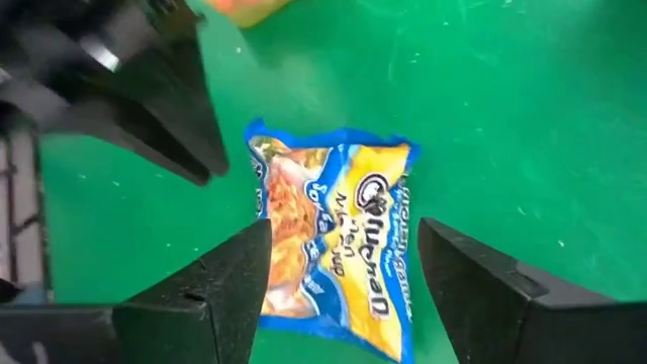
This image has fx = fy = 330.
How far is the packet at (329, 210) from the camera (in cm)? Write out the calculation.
Physical span ≈ 12.0 cm
Endpoints: (326, 337), (332, 131)
Span in pixels = √((332 − 326)² + (337 − 131)²) = 206 px
Distance from the camera = focal length × physical span ÷ span in pixels = 330 × 12.0 ÷ 206 = 19.2 cm
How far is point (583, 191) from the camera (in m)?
0.17
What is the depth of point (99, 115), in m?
0.15
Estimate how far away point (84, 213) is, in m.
0.34
